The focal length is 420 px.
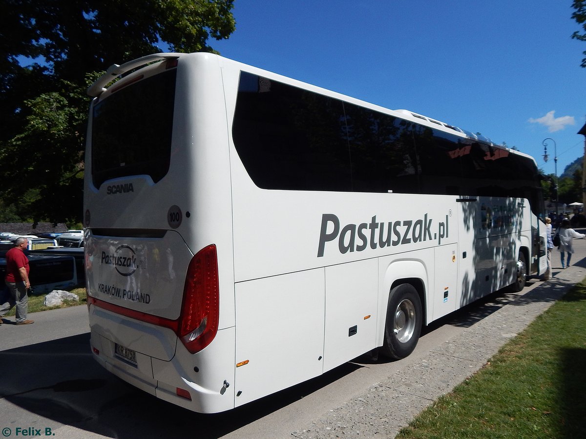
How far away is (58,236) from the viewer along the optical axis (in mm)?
30344

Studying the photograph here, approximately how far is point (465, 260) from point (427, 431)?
4193 millimetres

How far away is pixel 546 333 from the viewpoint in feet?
21.7

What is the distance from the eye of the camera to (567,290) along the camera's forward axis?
33.7 feet

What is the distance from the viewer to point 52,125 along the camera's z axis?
11117 millimetres

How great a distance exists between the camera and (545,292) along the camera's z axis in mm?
10250

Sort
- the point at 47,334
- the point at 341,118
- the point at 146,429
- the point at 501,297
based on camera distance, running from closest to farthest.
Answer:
the point at 146,429, the point at 341,118, the point at 47,334, the point at 501,297

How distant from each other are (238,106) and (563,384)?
15.2 feet

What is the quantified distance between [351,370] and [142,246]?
3262 millimetres

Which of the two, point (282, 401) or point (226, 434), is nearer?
point (226, 434)

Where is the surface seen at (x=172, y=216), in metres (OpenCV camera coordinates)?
(-1.01, -0.03, 3.50)

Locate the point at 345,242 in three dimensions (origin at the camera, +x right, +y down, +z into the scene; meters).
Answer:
(0.58, 0.25, 4.64)

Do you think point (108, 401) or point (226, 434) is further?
point (108, 401)

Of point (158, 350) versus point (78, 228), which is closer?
point (158, 350)

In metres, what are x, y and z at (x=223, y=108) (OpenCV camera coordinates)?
(-0.59, -0.95, 3.56)

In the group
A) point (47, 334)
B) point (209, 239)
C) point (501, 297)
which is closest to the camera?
point (209, 239)

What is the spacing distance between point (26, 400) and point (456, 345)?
5.67m

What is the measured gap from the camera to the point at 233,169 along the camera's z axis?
140 inches

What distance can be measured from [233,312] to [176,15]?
516 inches

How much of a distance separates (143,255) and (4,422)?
2371mm

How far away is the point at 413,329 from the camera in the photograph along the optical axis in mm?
6051

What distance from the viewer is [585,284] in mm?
10828

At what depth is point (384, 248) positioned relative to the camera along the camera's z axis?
529 cm
